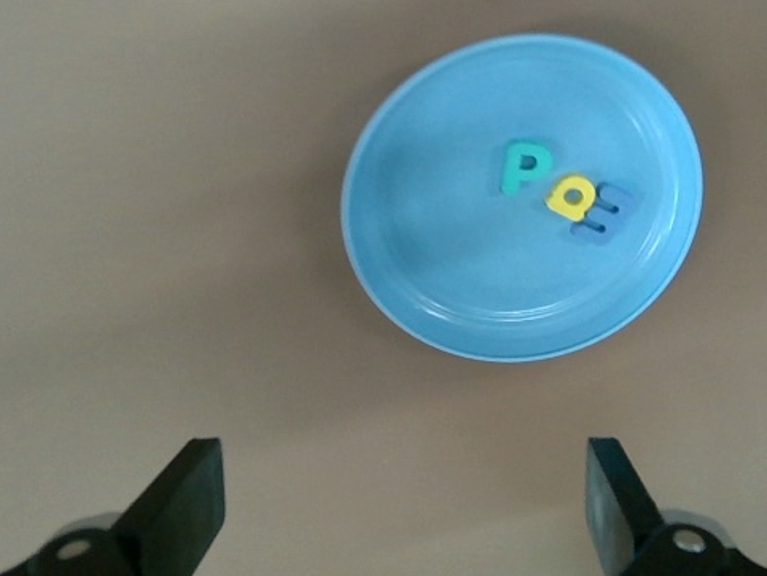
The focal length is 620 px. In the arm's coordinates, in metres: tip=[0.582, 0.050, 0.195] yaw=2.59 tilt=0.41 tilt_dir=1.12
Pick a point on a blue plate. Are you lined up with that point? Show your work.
Blue plate: at (411, 182)
Going straight down, the gripper lands at: (409, 160)
Offset right in the picture ≈ 0.001 m
Offset up in the picture ≈ -0.013 m
Picture right, in the arm's axes = (cos(yaw), sin(yaw)) = (cos(2.59), sin(2.59)) = (-0.852, 0.524)
Picture up, in the arm's axes = (-sin(yaw), cos(yaw)) = (-0.524, -0.852)
Move = offset right × picture right + offset up × picture up = 0.001 × (-0.852, 0.524) + (-0.013) × (-0.524, -0.852) = (0.006, 0.012) m
Target = tip + move = (0.582, 0.050) + (0.006, 0.012) = (0.588, 0.062) m
Distance to move = √(0.006² + 0.012²) = 0.013 m
Lined up (within 0.02 m)? 0.013 < 0.02, so yes
